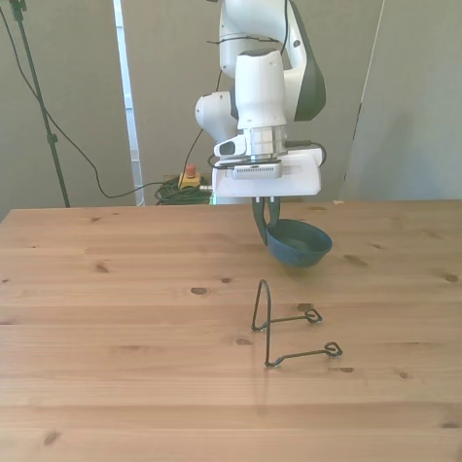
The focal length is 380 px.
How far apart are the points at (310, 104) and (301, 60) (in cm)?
9.4
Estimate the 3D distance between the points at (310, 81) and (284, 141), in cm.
13.2
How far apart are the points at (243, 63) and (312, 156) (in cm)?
19.4
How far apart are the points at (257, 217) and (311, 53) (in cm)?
32.7
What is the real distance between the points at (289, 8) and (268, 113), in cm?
26.9
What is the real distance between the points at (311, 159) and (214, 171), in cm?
17.6
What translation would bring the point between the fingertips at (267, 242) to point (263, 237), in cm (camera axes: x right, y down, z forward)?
-1.2, -1.0, -1.1
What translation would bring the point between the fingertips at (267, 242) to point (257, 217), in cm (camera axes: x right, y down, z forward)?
-2.5, -4.9, -1.8
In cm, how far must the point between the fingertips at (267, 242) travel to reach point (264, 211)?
6.7
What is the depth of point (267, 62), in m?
0.622
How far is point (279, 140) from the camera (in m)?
0.657
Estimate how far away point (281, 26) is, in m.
0.756
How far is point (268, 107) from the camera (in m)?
0.639
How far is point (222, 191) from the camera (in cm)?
73.5
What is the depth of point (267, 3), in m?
0.747
